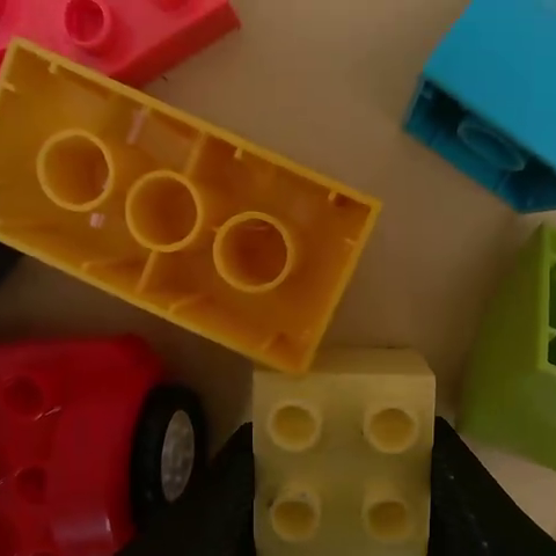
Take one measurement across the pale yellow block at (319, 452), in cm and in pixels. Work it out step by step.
Physical span ≈ 3.1 cm
Edges: (254, 452), (430, 452)
Span in the image = 430 - 254 = 176 px
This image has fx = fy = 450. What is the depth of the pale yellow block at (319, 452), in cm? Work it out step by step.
Distance from the camera = focal length * physical span / span in the image = 450 * 3.1 / 176 = 7.9 cm
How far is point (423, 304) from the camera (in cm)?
9.9
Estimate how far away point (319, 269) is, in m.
0.08
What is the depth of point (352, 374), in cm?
7.8
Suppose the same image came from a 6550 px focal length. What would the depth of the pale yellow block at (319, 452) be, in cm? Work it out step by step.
Distance from the camera = focal length * physical span / span in the image = 6550 * 3.1 / 176 = 115.4 cm
